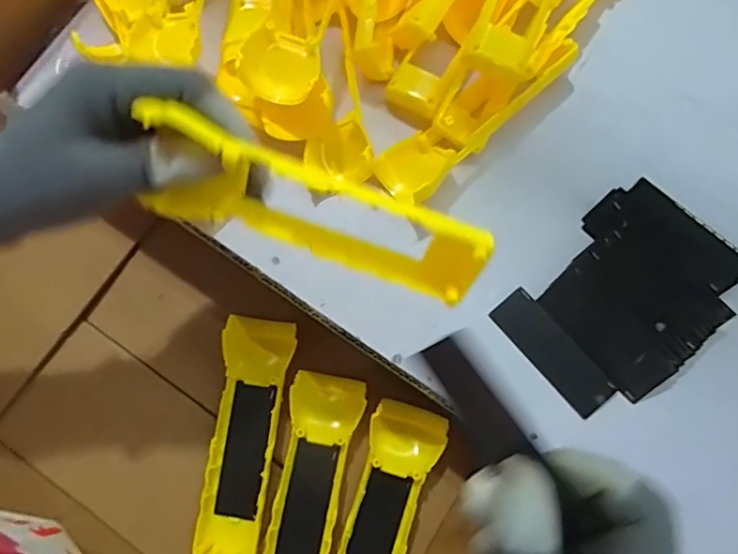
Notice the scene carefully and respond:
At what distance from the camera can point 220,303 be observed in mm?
404

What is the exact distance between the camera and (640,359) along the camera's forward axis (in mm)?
348

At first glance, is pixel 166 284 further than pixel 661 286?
Yes

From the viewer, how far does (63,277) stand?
1.372 feet

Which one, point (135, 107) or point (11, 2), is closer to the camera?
point (135, 107)

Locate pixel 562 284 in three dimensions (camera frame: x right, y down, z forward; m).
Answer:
(0.132, 0.005, 0.365)

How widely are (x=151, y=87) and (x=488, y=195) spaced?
0.781 feet

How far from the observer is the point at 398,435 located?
1.231 ft

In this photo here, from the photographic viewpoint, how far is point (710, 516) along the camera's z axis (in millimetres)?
353

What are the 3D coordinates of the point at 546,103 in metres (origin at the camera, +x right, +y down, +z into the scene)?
(0.132, -0.129, 0.396)

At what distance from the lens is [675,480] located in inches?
14.18

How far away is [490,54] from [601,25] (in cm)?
13.2

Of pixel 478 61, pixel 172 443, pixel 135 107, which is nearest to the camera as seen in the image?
pixel 135 107

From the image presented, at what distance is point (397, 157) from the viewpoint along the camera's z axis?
384 millimetres

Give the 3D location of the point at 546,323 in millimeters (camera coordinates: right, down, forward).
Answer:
(120, 32, 362)

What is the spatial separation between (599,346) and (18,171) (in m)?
0.338

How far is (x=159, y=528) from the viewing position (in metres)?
0.378

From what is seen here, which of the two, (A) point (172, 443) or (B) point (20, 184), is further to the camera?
(A) point (172, 443)

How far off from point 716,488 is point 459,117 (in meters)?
0.311

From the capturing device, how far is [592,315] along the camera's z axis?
1.170 ft

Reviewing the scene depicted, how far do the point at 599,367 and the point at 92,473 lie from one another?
0.361m

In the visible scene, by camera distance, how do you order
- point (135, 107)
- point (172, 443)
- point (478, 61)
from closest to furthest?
point (135, 107), point (478, 61), point (172, 443)

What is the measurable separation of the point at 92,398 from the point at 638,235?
0.402 m
